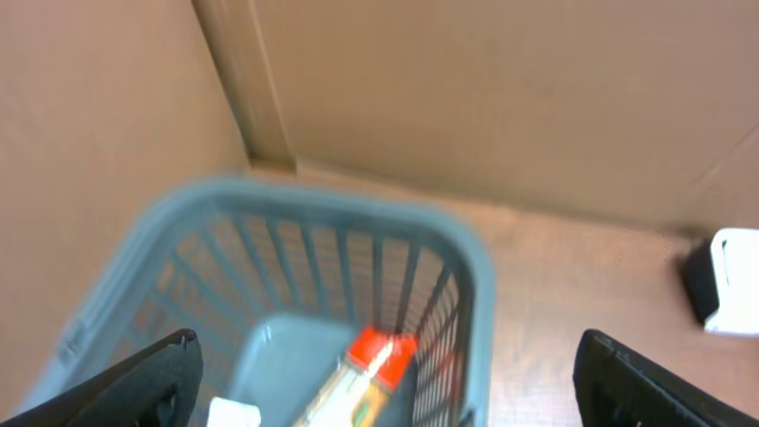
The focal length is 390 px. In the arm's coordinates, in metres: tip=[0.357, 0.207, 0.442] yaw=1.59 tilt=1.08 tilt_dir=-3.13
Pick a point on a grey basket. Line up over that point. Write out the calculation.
Grey basket: at (476, 273)
Spot straight below the gripper: below the image
Offset right in the image ≈ 0.076 m
Offset up in the image ≈ 0.112 m
Image right, in the arm's axes = (cos(yaw), sin(yaw)) = (cos(1.59), sin(1.59)) = (-0.019, 1.000)
Image up, in the arm's axes = (-sin(yaw), cos(yaw)) = (-1.000, -0.019)
Move = offset right * image right + offset up * image up = 0.076 * (-0.019, 1.000) + 0.112 * (-1.000, -0.019) = (-0.113, 0.074) m
Target = tip + move = (0.357, 0.207) + (-0.113, 0.074) = (0.244, 0.281) m
Distance to move = sqrt((-0.113)^2 + 0.074^2) = 0.135 m
Already lined up (within 0.02 m)? 0.135 >= 0.02, so no
